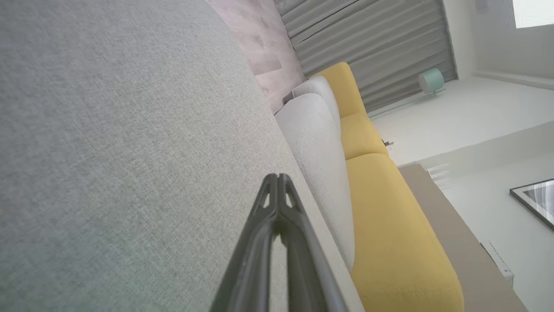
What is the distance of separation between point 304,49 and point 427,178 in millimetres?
2615

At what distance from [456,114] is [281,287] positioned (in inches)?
108.73

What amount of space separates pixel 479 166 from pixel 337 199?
1710mm

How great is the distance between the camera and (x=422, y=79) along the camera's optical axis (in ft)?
8.941

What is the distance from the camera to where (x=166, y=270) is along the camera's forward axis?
13.1 centimetres

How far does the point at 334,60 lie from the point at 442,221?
281.1cm

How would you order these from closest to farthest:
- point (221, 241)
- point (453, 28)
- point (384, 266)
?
point (221, 241) < point (384, 266) < point (453, 28)

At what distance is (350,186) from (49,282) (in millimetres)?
1384

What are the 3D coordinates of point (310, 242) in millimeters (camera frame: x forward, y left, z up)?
(66, -11, -24)

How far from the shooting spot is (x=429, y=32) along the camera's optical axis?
2.825 meters

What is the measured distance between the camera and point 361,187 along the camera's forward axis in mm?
1299

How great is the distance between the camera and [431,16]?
8.989 feet

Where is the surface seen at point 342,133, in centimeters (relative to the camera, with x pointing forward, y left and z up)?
(219.9, -68.0, 32.8)

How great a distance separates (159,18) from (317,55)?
3502 millimetres

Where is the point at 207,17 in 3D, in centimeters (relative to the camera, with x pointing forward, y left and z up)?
(30.6, 10.2, 21.8)

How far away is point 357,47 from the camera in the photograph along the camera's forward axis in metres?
3.092

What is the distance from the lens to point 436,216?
4.111 ft

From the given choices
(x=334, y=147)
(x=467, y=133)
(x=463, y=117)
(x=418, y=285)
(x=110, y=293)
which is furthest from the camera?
(x=463, y=117)

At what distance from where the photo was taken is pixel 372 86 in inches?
130.03

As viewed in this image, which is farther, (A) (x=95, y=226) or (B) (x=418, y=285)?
(B) (x=418, y=285)

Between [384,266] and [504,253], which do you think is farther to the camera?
[504,253]

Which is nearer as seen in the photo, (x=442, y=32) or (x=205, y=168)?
(x=205, y=168)

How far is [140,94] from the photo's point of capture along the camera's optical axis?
0.498 feet
